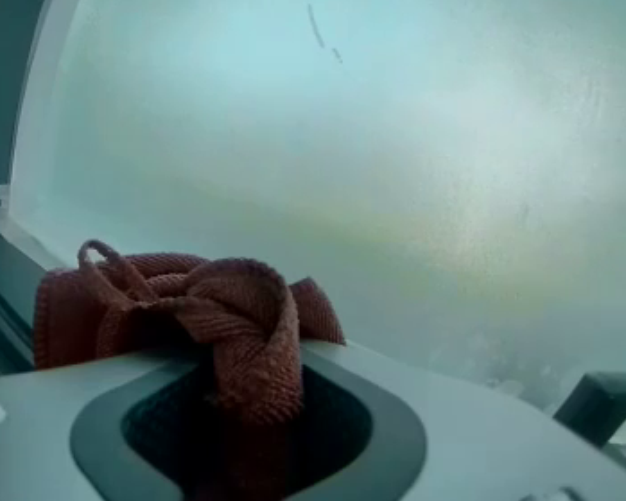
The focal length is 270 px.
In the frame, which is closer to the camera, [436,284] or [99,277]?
[99,277]

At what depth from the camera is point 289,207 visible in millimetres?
108

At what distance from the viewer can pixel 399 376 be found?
8.3 centimetres

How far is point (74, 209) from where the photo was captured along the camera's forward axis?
0.412ft

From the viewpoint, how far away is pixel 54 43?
10.1 centimetres

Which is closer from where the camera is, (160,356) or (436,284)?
(160,356)

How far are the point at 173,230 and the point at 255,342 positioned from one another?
0.070m

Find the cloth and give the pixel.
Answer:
(191,298)

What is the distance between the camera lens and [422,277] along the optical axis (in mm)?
108

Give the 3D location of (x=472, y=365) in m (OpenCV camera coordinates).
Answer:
(0.070, 0.050, 0.112)

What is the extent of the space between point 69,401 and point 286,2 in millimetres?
160

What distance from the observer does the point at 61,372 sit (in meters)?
0.056

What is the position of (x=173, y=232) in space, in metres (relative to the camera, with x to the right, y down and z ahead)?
(-0.066, -0.007, 0.118)

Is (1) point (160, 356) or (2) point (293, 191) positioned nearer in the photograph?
(1) point (160, 356)

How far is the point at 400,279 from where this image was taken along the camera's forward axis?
4.29 inches

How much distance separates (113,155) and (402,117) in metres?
0.143

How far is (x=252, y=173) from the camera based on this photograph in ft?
0.352

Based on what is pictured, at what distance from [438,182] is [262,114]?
7.5cm
